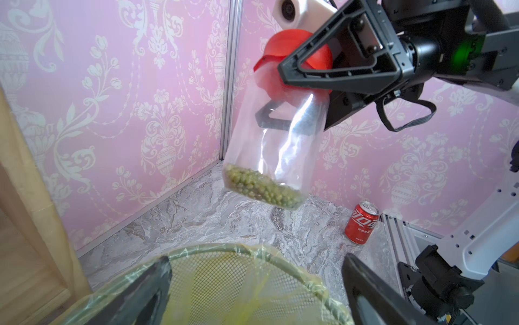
[request] Approach-axis distance from fingertips to the red-lidded jar at (275, 152), please. In centimeters, please.
[reply] 5.8
[request] How far does the red-lidded jar at (275, 152) sit to either side of the jaws (centimeters)?
[reply] right 1.3
